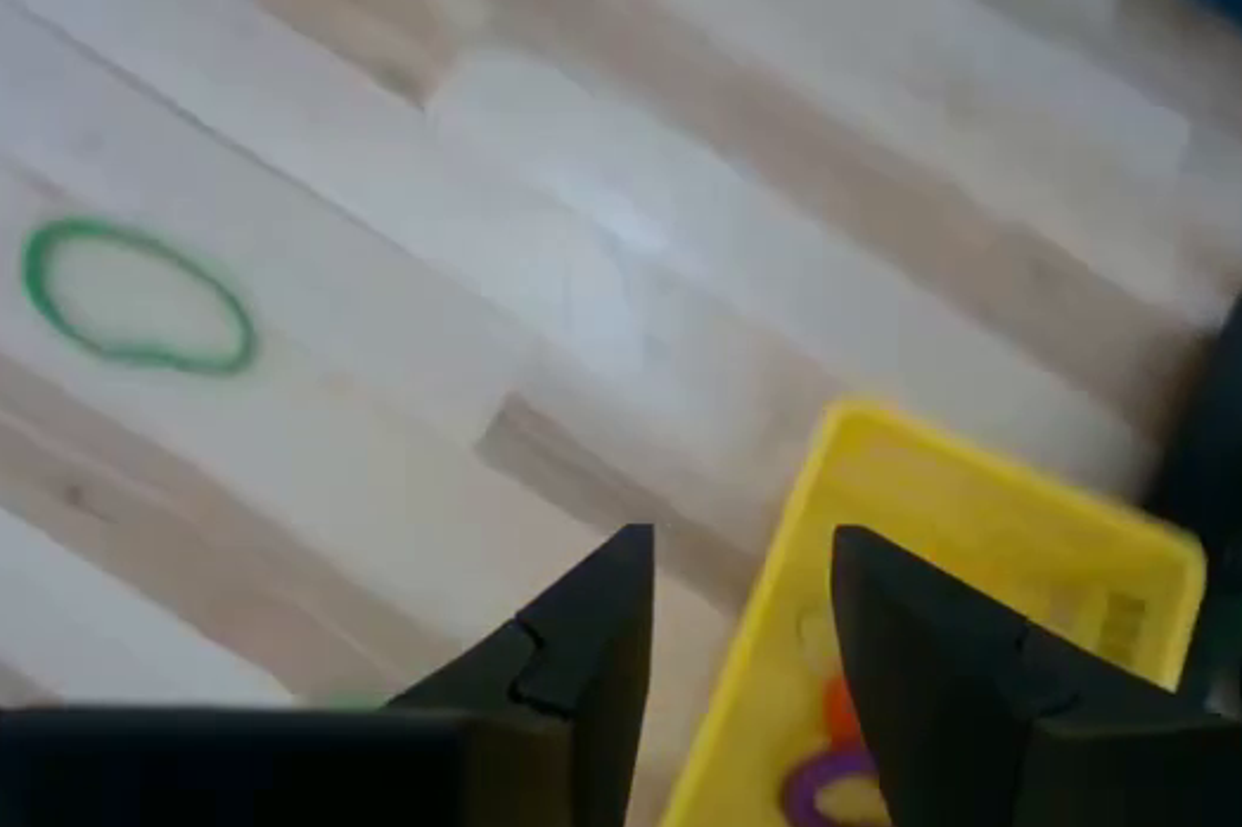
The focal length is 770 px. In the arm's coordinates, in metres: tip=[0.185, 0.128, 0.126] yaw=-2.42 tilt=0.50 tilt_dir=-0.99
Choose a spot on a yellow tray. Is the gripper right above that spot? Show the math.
Yellow tray: at (1093, 569)
Spot straight below the gripper: (669, 538)
Error right in the image ≈ 0.130 m
Error up in the image ≈ -0.009 m
Image right, in the arm's axes = (cos(yaw), sin(yaw)) = (cos(-2.42), sin(-2.42)) = (-0.751, -0.661)
Image up, in the arm's axes = (-sin(yaw), cos(yaw)) = (0.661, -0.751)
Move = error right * image right + error up * image up = 0.130 * (-0.751, -0.661) + (-0.009) * (0.661, -0.751) = (-0.104, -0.079) m
New position = tip + move = (0.185, 0.128) + (-0.104, -0.079) = (0.081, 0.049) m
Length of the move = sqrt((-0.104)^2 + (-0.079)^2) = 0.131 m
Lined up (within 0.02 m)? 0.131 >= 0.02, so no
